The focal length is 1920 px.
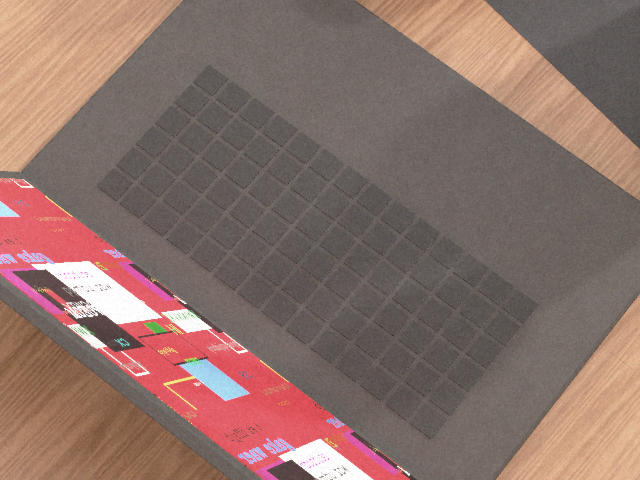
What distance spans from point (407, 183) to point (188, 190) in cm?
13.8

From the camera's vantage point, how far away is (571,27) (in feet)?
4.192

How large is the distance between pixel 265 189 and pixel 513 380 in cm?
19.6

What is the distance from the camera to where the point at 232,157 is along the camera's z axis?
47.90 inches

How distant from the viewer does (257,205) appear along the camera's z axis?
47.43 inches

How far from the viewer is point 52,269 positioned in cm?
105.4

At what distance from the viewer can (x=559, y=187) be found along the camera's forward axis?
4.001 ft

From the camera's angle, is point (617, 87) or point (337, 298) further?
point (617, 87)

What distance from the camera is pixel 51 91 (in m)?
1.244

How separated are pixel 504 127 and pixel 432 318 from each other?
14.1cm

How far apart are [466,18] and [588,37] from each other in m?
0.082

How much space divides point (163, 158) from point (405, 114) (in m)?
0.158

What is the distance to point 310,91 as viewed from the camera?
4.062 feet

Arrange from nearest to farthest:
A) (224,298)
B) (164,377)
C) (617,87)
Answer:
(164,377) < (224,298) < (617,87)

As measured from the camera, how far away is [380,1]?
4.198ft

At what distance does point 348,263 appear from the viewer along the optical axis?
1192 mm

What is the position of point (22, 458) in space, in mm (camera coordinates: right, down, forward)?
(-178, 131, 1149)

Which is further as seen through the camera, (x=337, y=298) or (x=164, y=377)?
(x=337, y=298)

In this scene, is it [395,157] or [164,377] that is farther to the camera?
[395,157]

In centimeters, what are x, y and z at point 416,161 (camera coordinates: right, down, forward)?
(6.1, -5.0, 122.2)

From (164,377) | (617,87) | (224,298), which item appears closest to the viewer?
(164,377)

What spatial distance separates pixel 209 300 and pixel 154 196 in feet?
0.256

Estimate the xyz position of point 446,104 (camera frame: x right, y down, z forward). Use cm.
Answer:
(8.2, -8.7, 123.9)
